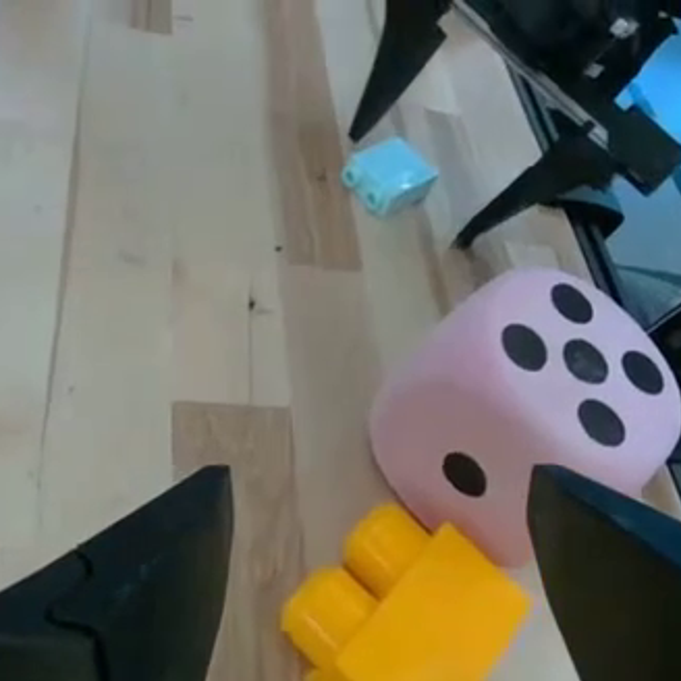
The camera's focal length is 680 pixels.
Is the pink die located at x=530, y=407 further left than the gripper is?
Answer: no
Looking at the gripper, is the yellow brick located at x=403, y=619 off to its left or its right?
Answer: right
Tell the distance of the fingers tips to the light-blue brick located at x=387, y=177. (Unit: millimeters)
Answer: 258 millimeters
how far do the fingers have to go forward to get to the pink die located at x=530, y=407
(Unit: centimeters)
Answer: 8.9 centimeters
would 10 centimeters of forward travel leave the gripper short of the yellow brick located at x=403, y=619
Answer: no
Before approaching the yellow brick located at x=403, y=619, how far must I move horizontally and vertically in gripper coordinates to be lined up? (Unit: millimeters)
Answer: right 12 millimeters, down 83 millimeters
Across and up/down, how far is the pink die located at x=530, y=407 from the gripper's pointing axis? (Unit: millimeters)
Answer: right 49 millimeters, down 21 millimeters
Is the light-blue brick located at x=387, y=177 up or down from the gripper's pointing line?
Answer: up
